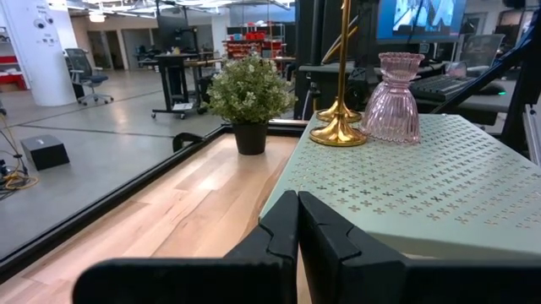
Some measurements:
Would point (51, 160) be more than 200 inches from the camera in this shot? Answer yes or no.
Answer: No
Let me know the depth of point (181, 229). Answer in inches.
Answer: Approx. 15.2 inches
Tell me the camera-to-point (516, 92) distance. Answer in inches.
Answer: Approx. 23.3 inches
